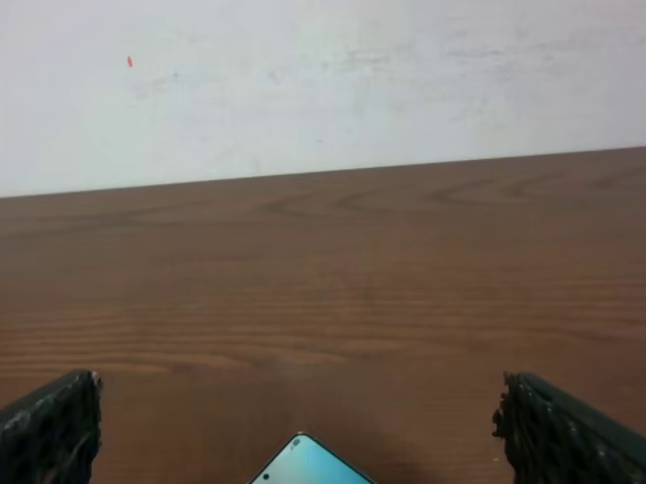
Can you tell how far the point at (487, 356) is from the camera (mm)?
Somewhere near 319 mm.
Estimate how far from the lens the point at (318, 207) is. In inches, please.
Looks like 20.7 in.
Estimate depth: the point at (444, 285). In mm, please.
It's about 390 mm away.
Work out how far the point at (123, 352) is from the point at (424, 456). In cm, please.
The distance is about 23.3 cm.
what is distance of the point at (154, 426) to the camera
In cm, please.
About 27.8 cm.
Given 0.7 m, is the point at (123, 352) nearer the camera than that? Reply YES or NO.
YES
